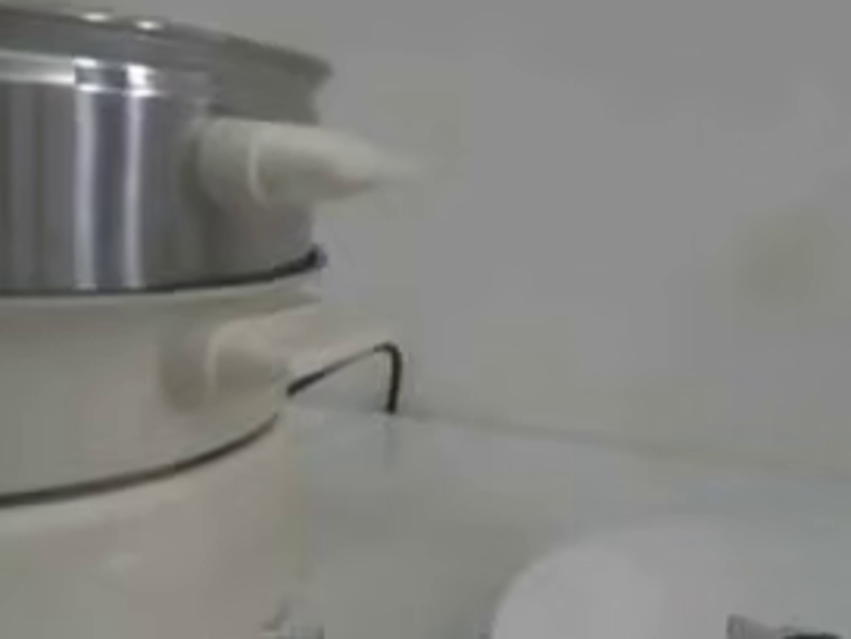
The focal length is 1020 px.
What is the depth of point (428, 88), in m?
0.64
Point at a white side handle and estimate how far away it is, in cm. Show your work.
Pixel: (269, 163)
Opposite edges: (304, 207), (308, 126)
Apparent span = sqrt((308 - 304)^2 + (207 - 126)^2) = 81 px
Real span ≈ 2.4 cm
Depth = focal length * real span / apparent span = 1020 * 2.4 / 81 = 30.2 cm
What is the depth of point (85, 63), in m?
0.27
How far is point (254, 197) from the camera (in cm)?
29.2
